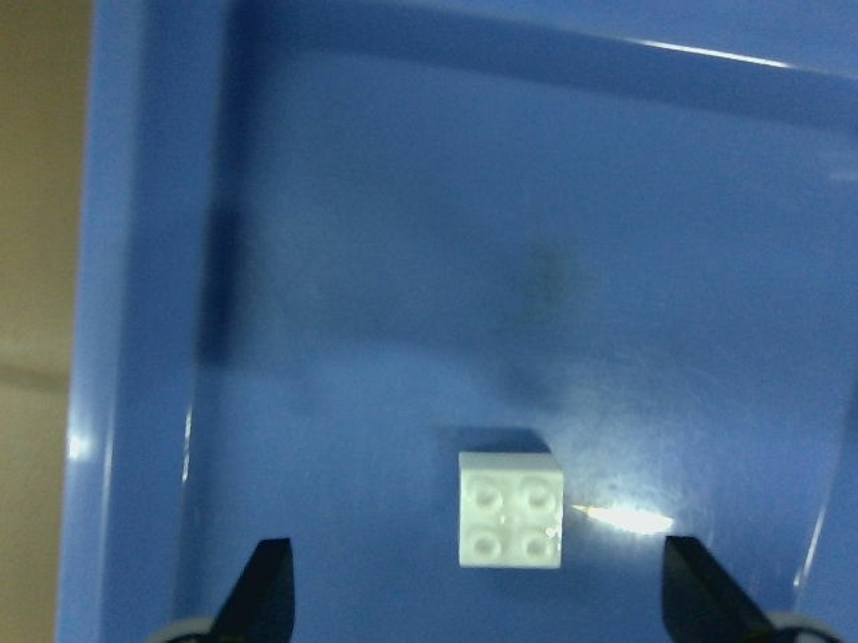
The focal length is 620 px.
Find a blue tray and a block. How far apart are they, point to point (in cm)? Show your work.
Blue tray: pixel (397, 237), depth ≈ 23.5 cm
Block: pixel (511, 492), depth ≈ 21.4 cm
Difference across the image ≈ 9.9 cm
Depth difference = 23.5 - 21.4 = 2.1 cm
Total distance = sqrt(difference across the image^2 + depth difference^2) = sqrt(9.9^2 + 2.1^2) = 10.1 cm
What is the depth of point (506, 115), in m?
0.23
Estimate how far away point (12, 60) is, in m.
0.23
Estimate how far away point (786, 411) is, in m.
0.24
